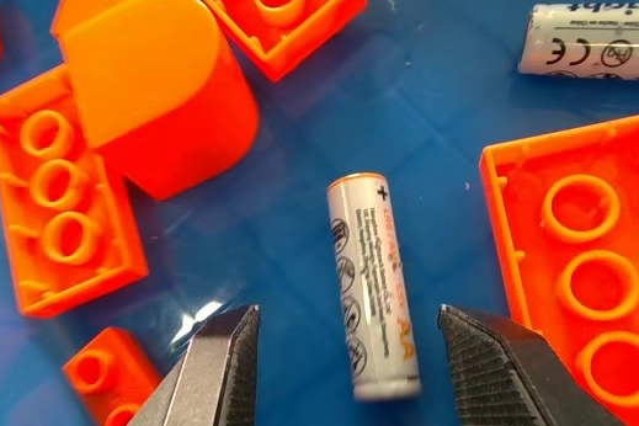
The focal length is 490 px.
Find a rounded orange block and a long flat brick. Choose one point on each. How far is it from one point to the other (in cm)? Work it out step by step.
Rounded orange block: at (160, 90), depth: about 10.3 cm
Long flat brick: at (589, 273), depth: about 9.8 cm
Gap across the image: about 9.7 cm
Depth gap = 10.3 - 9.8 = 0.5 cm
Straight-line distance = sqrt(gap across the image^2 + depth gap^2) = sqrt(9.7^2 + 0.5^2) = 9.7 cm
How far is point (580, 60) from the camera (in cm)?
10.9
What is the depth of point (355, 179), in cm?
11.1
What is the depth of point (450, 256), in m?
0.115
